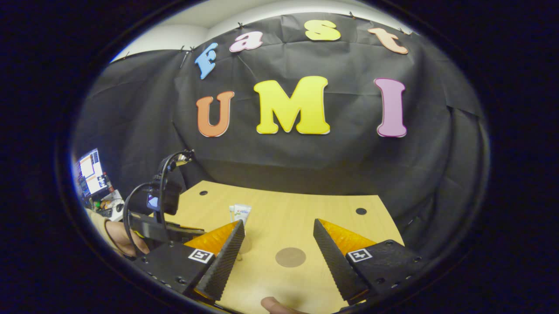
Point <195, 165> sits 87 centimetres from the camera.
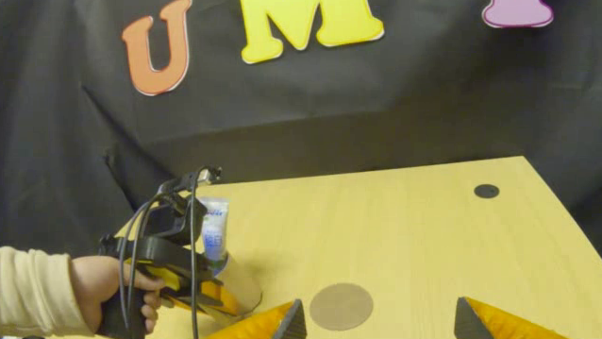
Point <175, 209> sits 32 centimetres from the camera.
